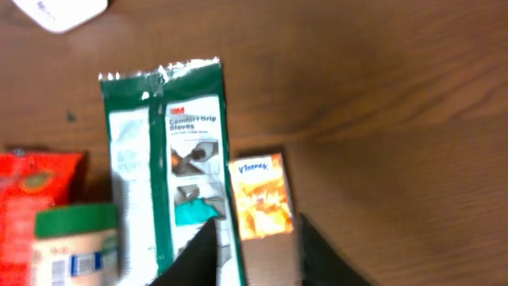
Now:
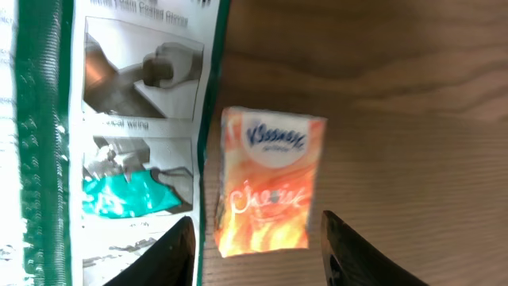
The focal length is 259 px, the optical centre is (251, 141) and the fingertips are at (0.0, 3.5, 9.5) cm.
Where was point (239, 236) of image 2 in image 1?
[247, 225]
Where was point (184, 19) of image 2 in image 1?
[206, 131]
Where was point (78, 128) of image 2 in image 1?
[171, 184]
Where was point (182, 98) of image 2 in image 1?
[211, 163]
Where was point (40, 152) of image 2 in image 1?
[159, 199]
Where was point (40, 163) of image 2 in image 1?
[159, 204]
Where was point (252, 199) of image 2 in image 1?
[247, 201]
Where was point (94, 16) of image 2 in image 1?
[173, 141]
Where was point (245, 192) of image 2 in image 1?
[243, 198]
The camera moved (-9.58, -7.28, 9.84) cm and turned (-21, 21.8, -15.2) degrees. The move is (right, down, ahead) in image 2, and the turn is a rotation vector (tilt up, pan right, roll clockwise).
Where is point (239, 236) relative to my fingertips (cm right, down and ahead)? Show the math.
Same point in image 1: (247, 225)
Lens distortion: small
Corrected for the turn = (247, 225) rotated by (21, -21.8, 15.2) degrees = (135, 112)
Shift in y = 112 - 236 = -124 px
Pixels from centre = 112 - 141 = -29 px
Depth = (focal length * move down - pixels from centre * move ahead) / shift = (259 * (-7.28) - (-29) * 9.84) / (-124) = (-1885.52 - (-285.36)) / (-124) = -1600.16 / (-124) = 12.9 cm
Right of the camera = (x - centre x) * depth / focal length = (239 - 251) * 12.9 / 259 = -0.6 cm
Down from the camera = (y - centre y) * depth / focal length = (236 - 141) * 12.9 / 259 = 4.7 cm
From the fingertips = (right, down, depth) - fingertips = (-0.6, 4.7, 12.9) - (0.0, 3.5, 9.5) = (-0.6, 1.2, 3.4) cm
Would closing now pinch that exact spot? no
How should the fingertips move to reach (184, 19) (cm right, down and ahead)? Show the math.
Same point in image 1: (206, 131)
Lens distortion: small
Corrected for the turn = (206, 131) rotated by (21, -21.8, 15.2) degrees = (100, -12)
Shift in x = 100 - 184 = -84 px
Pixels from centre = 100 - 251 = -151 px
Depth = (focal length * move right - pixels from centre * move ahead) / shift = (259 * (-9.58) - (-151) * 9.84) / (-84) = (-2481.22 - (-1485.84)) / (-84) = -995.38 / (-84) = 11.8 cm
Right of the camera = (x - centre x) * depth / focal length = (184 - 251) * 11.8 / 259 = -3.1 cm
Down from the camera = (y - centre y) * depth / focal length = (19 - 141) * 11.8 / 259 = -5.6 cm
From the fingertips = (right, down, depth) - fingertips = (-3.1, -5.6, 11.8) - (0.0, 3.5, 9.5) = (-3.1, -9.1, 2.3) cm
Would closing now pinch that exact spot? no
